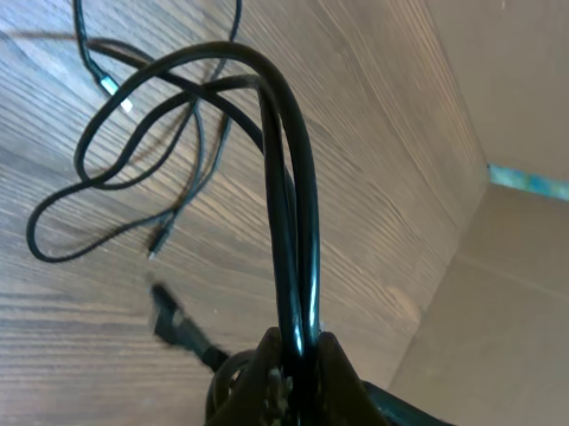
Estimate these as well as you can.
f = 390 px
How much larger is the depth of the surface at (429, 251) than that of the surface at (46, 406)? Roughly 18.0 inches.
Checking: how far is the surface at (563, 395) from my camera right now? Roughly 27.2 inches from the viewpoint.
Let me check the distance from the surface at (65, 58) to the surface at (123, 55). Close to 1.6 inches.
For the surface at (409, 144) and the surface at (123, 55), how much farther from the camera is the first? 12.7 inches behind.
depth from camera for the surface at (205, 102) The surface at (205, 102) sits about 14.3 inches away.
